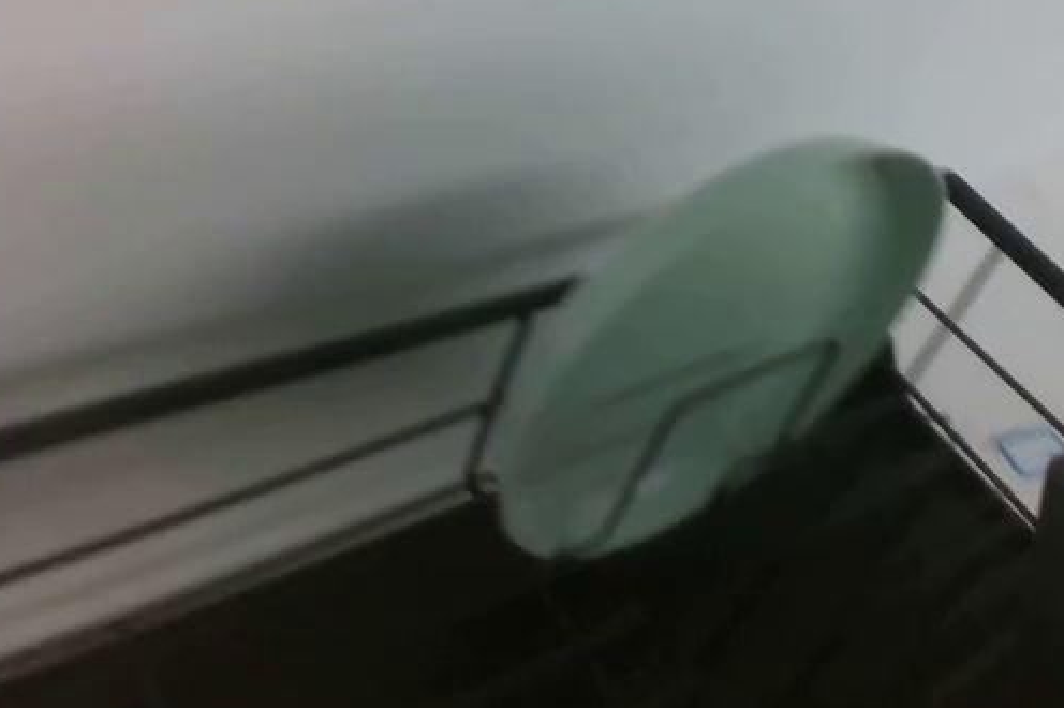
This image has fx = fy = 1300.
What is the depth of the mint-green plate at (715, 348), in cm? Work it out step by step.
Real span ≈ 18.8 cm
Edges: (497, 500), (934, 168)
Span in pixels = √((934 − 497)² + (500 − 168)²) = 549 px
Distance = focal length × real span ÷ span in pixels = 1300 × 18.8 ÷ 549 = 44.5 cm
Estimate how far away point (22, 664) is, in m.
0.40
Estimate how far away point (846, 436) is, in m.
0.60
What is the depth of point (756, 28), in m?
0.49
